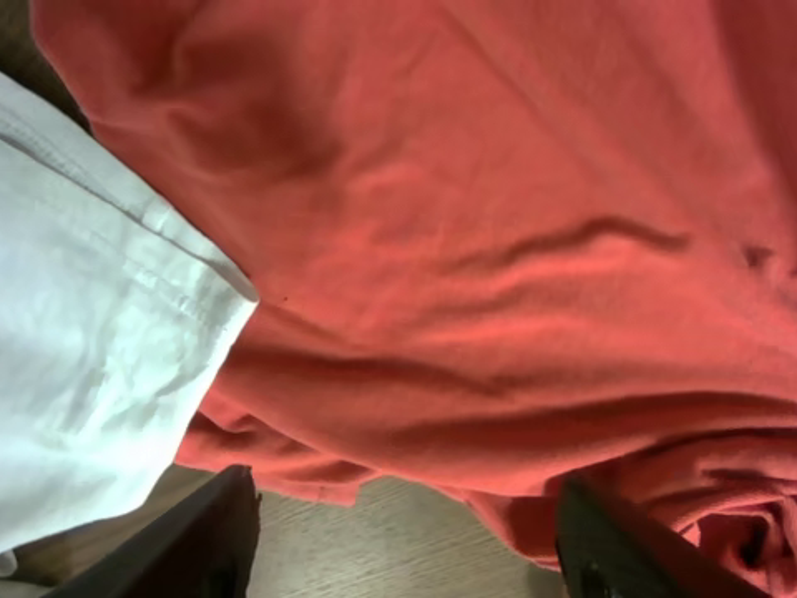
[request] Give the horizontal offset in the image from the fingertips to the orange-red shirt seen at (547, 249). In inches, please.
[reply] 1.8 in right, more or less.
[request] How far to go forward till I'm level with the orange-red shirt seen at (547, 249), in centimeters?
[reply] Roughly 9.3 cm ahead of the tips.
